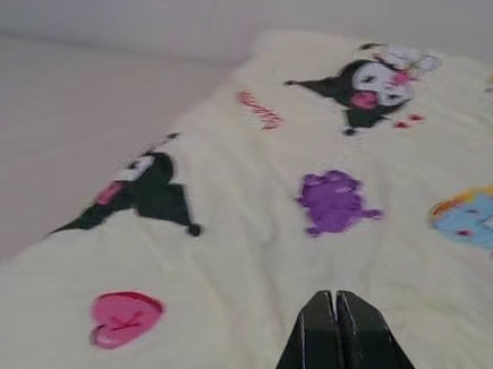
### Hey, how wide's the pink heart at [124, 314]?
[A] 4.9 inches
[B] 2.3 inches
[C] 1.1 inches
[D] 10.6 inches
B

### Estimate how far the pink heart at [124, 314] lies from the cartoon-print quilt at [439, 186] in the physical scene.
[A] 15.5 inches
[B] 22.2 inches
A

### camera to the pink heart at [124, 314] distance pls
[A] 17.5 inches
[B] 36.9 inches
A

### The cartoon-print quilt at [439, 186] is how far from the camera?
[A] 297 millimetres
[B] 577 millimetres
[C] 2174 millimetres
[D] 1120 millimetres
B

